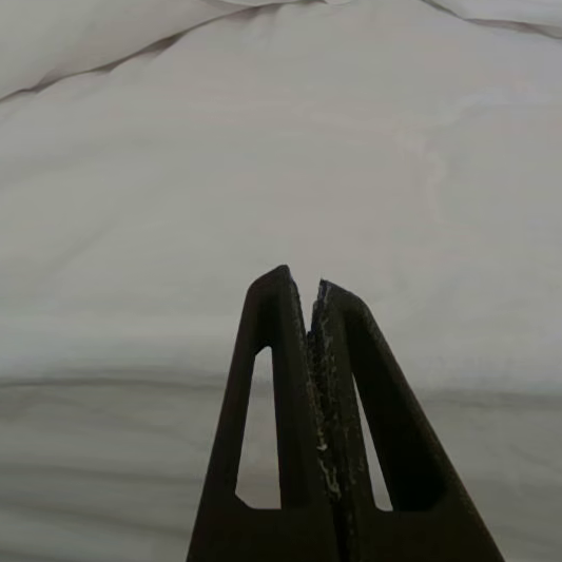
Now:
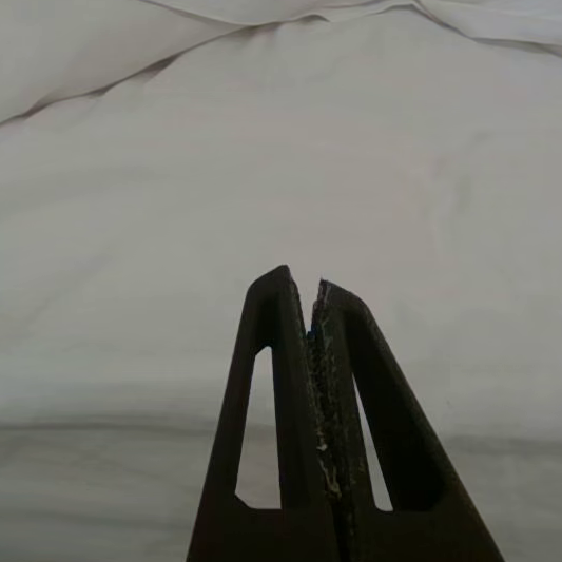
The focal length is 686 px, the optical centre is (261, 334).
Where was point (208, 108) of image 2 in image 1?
[210, 82]
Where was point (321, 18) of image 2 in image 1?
[320, 0]
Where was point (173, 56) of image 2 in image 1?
[177, 35]
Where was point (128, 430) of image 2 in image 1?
[133, 385]
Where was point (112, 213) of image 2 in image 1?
[119, 179]
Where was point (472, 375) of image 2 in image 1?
[462, 332]
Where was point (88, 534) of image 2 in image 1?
[94, 490]
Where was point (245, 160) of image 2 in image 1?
[246, 131]
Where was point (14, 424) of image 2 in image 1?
[25, 378]
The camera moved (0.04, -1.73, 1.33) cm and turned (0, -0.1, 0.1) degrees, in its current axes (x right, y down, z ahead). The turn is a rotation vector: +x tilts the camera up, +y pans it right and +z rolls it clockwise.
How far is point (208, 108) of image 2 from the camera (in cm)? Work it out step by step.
Match in image 1: (210, 82)
Lens distortion: small
With the camera's turn undone = (210, 82) rotated by (0, 0.1, -0.1) degrees = (211, 82)
Parallax in y = 82 - 108 = -26 px
Pixels from centre = 82 - 334 = -252 px
Depth = (focal length * move down - pixels from centre * move ahead) / parallax = (686 * (-1.73) - (-252) * 1.33) / (-26) = (-1186.78 - (-335.16)) / (-26) = -851.62 / (-26) = 32.8 cm
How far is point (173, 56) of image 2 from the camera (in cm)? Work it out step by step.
Match in image 1: (177, 35)
Lens distortion: small
With the camera's turn undone = (177, 35) rotated by (0, 0.1, -0.1) degrees = (178, 35)
Parallax in y = 35 - 56 = -21 px
Pixels from centre = 35 - 334 = -299 px
Depth = (focal length * move down - pixels from centre * move ahead) / parallax = (686 * (-1.73) - (-299) * 1.33) / (-21) = (-1186.78 - (-397.67)) / (-21) = -789.11 / (-21) = 37.6 cm
